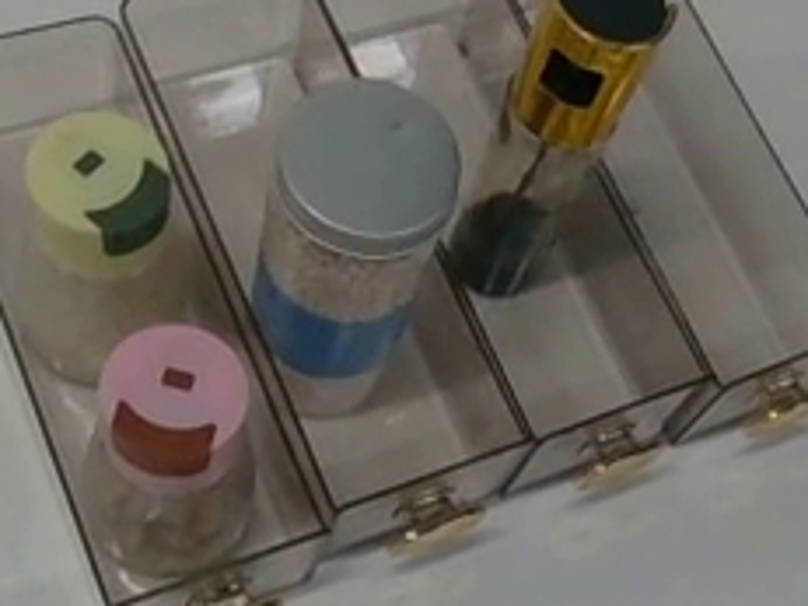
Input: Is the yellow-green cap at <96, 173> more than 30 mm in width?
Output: yes
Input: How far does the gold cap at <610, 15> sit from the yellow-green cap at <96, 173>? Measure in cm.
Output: roughly 17.5 cm
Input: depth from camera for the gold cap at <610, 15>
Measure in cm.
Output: roughly 44.0 cm
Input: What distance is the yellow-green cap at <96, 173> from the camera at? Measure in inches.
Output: roughly 17.7 in
